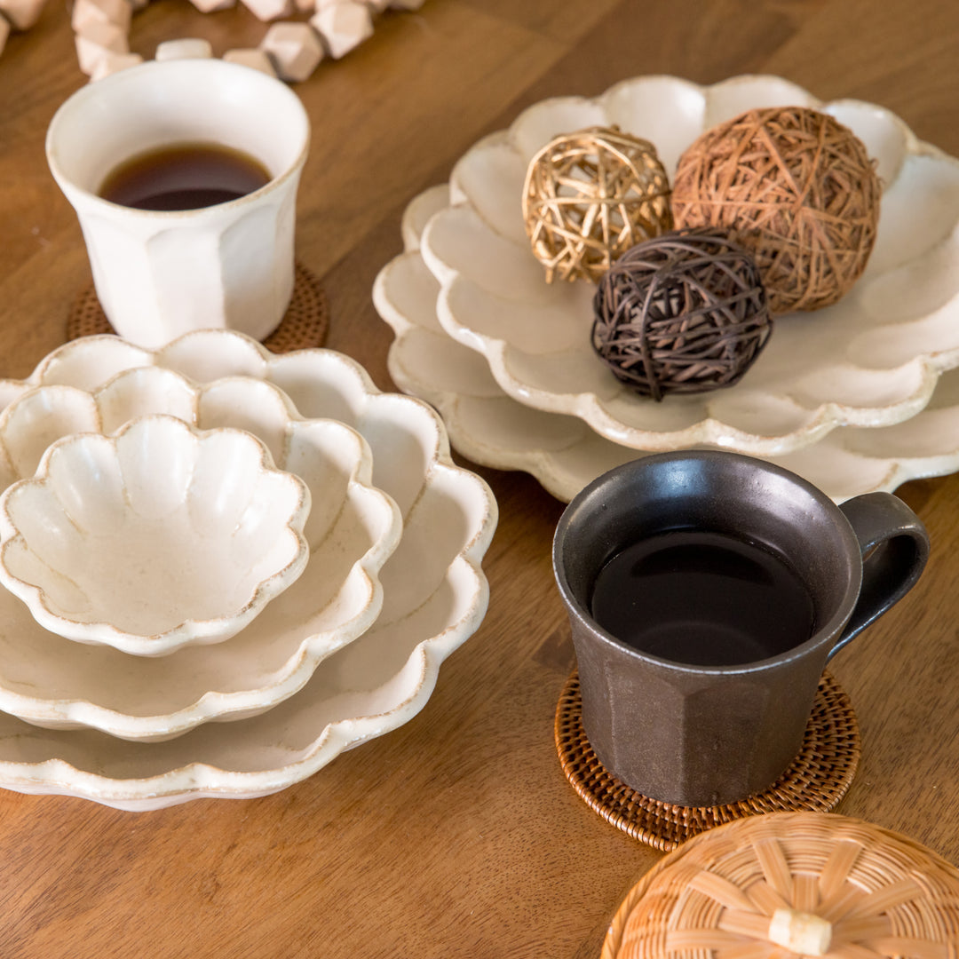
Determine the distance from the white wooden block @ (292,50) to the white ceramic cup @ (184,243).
18.2 cm.
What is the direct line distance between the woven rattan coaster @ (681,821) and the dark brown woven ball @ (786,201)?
21.3 cm.
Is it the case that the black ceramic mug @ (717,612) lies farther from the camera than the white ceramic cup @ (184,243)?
No.
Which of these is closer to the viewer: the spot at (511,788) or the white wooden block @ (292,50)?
The spot at (511,788).
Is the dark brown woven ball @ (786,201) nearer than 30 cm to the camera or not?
No.
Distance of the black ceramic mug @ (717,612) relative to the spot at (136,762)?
17.3 cm.
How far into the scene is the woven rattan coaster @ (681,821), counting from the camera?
56.1 cm.
